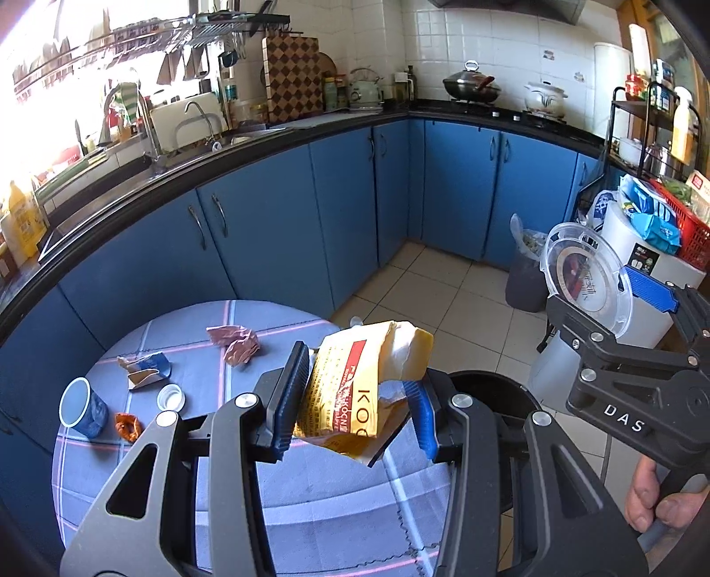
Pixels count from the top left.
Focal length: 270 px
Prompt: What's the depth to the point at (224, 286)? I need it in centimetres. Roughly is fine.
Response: 65 cm

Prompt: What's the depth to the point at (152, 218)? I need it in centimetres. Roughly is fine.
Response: 43 cm

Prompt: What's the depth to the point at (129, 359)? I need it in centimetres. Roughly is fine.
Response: 32 cm

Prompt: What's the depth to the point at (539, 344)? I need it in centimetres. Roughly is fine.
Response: 94 cm

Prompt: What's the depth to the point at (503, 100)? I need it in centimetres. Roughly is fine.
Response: 117 cm

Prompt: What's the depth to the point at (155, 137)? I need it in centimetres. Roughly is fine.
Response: 65 cm

